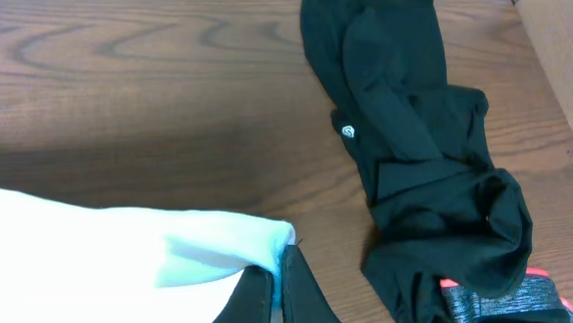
(1) Camera distance of the pale wall at pixel (567, 34)?
Solution: I'd estimate 51.1 cm.
(2) Is the black garment at pixel (412, 176) nearer than 20 cm to the camera or not? Reply YES or NO.
Solution: NO.
(3) Give me the depth of the spot at (88, 80).
Solution: About 40.9 cm from the camera.
